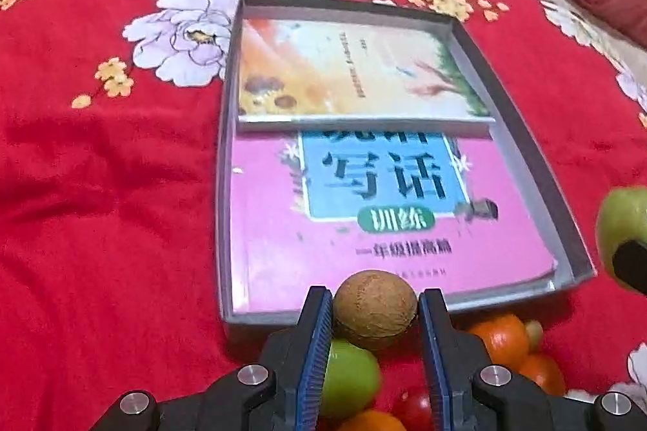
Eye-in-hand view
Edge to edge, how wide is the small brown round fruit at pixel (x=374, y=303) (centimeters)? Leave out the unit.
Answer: 2.4
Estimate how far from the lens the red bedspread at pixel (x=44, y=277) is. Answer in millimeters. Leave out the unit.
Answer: 168
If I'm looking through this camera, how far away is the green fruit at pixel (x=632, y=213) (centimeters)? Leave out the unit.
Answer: 14.5
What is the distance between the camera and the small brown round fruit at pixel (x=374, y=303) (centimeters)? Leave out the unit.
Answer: 11.2
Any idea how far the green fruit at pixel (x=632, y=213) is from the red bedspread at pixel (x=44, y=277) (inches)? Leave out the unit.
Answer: 12.1
